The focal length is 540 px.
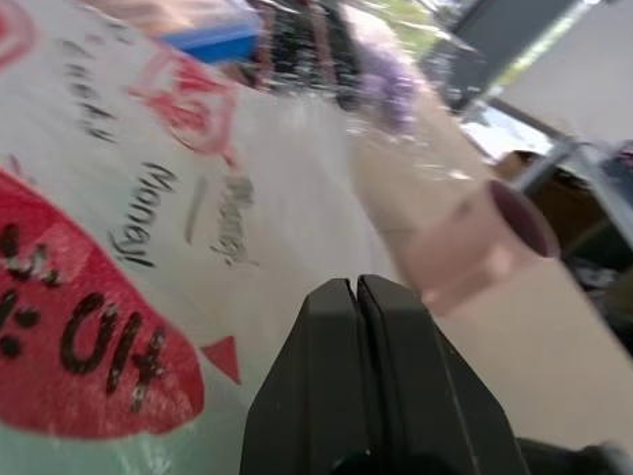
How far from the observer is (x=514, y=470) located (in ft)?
0.197

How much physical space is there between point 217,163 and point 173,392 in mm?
76

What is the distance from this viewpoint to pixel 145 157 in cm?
12.5

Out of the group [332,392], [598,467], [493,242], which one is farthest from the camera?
[493,242]

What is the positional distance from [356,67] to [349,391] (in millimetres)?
440

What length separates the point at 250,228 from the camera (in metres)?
0.132

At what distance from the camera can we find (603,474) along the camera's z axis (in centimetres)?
22.4

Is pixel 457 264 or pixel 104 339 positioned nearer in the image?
pixel 104 339

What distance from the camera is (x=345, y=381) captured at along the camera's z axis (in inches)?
2.60

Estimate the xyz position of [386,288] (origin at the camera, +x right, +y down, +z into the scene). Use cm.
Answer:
(1.1, 0.8, 8.6)

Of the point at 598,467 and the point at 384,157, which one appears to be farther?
the point at 384,157

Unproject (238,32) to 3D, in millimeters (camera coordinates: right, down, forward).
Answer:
(-48, -125, 331)

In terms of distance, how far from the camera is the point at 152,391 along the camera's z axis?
77 millimetres

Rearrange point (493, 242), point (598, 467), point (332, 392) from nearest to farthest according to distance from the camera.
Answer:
point (332, 392)
point (598, 467)
point (493, 242)

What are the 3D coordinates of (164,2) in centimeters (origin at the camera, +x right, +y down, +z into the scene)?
(-8.5, -13.1, 30.0)

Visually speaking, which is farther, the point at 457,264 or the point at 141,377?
the point at 457,264

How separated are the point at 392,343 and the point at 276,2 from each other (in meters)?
0.401

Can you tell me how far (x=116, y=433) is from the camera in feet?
0.237

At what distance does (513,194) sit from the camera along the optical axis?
0.418 metres

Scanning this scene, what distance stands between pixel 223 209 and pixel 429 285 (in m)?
0.305

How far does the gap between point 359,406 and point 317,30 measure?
418 mm

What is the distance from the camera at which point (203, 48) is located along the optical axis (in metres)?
0.303

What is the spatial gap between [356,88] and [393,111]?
0.207ft
